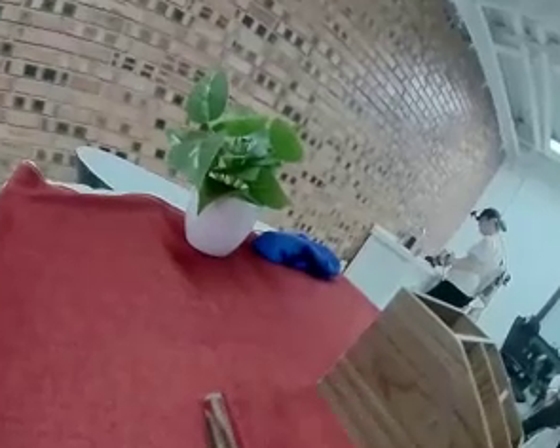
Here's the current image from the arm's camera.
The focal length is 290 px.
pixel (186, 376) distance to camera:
17.7 cm
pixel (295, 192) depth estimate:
197.2 cm
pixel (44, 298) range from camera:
16.7 cm
